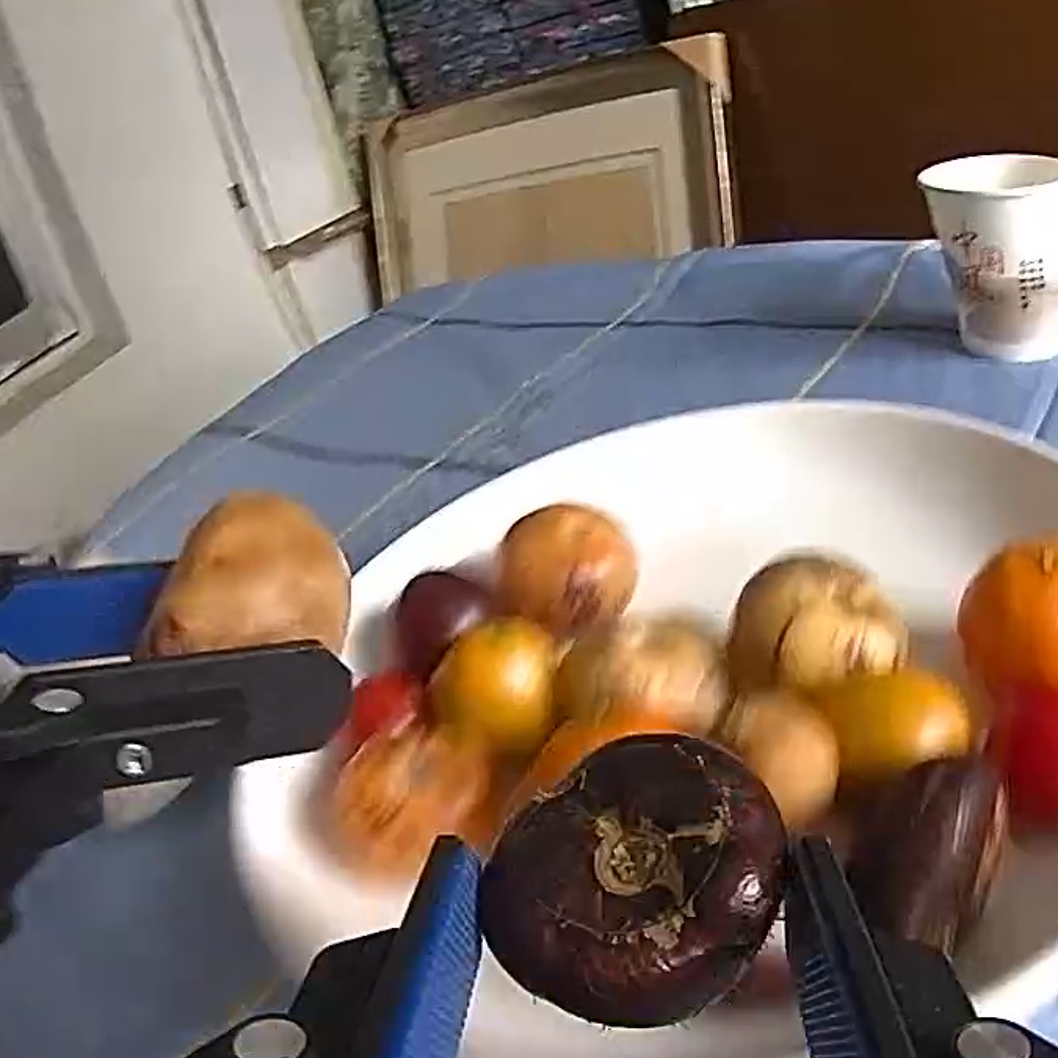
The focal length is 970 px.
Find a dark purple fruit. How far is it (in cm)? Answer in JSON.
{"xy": [634, 883], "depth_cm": 11.4}
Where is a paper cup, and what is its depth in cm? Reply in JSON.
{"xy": [1000, 212], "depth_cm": 36.0}
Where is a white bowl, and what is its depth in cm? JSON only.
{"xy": [913, 494], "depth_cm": 30.9}
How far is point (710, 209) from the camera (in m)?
1.239
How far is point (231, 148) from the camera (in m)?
1.330
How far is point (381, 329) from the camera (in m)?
0.651
